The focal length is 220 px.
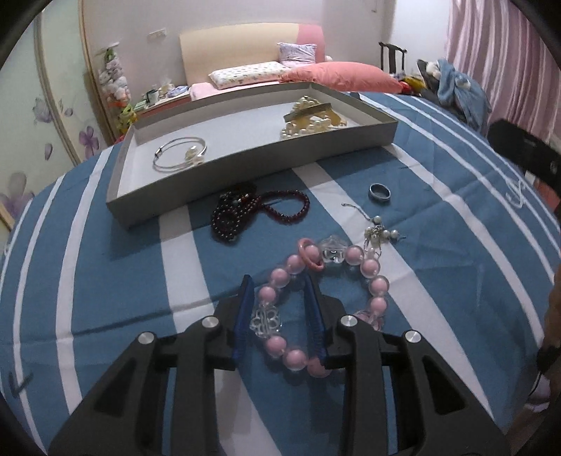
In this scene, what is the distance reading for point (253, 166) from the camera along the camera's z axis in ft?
0.588

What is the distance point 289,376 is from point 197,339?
61 millimetres

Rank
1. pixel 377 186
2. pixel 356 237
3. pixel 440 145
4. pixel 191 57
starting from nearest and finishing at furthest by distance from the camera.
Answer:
pixel 356 237 → pixel 377 186 → pixel 440 145 → pixel 191 57

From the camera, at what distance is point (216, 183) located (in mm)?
173

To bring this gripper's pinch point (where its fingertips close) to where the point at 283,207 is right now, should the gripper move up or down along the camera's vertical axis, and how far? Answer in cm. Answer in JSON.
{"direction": "up", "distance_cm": 5.1}

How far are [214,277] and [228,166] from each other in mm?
89

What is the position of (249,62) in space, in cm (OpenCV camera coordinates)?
(-29.3, -157.8, 159.6)

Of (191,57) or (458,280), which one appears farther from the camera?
(191,57)

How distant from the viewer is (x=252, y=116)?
286 mm

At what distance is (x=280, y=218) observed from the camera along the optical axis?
0.159m

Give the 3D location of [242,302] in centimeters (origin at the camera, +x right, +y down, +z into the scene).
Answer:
(-1.6, 3.2, 8.7)

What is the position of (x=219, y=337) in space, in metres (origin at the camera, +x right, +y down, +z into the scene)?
(-0.021, 0.037, 0.065)

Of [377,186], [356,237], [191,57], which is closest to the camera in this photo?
[356,237]

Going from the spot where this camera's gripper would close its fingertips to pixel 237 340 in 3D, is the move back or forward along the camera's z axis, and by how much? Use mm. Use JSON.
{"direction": "back", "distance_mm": 64}

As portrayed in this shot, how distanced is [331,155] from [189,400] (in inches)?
8.86

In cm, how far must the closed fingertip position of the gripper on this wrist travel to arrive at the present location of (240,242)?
4.1

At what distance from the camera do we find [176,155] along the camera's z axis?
223 millimetres

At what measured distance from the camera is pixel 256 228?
155 millimetres

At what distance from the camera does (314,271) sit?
0.429ft

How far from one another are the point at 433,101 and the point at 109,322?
2.255 metres

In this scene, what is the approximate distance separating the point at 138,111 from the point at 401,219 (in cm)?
197.3

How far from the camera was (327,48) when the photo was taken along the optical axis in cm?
177.5

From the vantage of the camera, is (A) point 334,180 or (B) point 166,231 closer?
(B) point 166,231

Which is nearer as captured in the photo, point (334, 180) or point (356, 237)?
point (356, 237)

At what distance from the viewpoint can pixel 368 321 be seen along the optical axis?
0.349 ft

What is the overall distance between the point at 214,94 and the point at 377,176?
1570 millimetres

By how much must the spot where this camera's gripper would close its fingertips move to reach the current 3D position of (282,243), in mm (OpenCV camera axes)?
(2, -25, 16)
